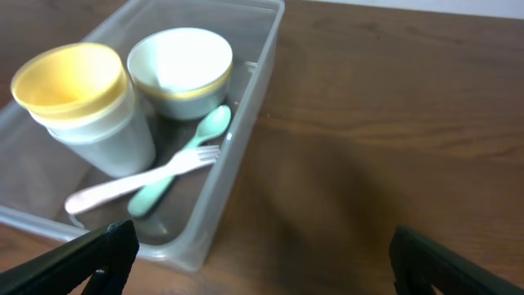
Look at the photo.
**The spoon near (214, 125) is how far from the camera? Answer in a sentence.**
The camera's distance to the spoon near (214, 125) comes out to 31.3 centimetres.

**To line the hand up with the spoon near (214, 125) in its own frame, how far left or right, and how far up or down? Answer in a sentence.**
To line the gripper up with the spoon near (214, 125) in its own frame, it should move 5.5 centimetres left and 3.7 centimetres down.

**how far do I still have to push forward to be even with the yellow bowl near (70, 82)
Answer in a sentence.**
Measured along the approach axis, the fingertips are short of the yellow bowl near (70, 82) by 14.8 centimetres.

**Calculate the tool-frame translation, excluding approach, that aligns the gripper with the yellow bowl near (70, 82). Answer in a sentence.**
The alignment correction needed for the yellow bowl near (70, 82) in the gripper's own frame is 15.8 centimetres left and 2.9 centimetres up.

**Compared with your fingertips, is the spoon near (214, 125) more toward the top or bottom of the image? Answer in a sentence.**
The spoon near (214, 125) is closer to the top edge than the fingertips.

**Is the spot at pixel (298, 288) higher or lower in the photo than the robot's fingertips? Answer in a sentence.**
The spot at pixel (298, 288) is lower in the photo.

